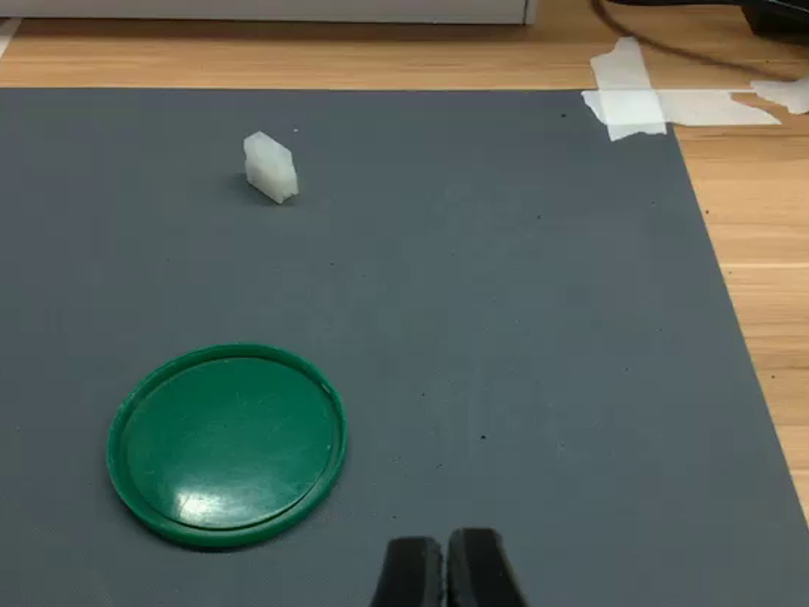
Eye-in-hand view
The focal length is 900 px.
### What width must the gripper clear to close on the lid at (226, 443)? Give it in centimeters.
approx. 8.5 centimeters

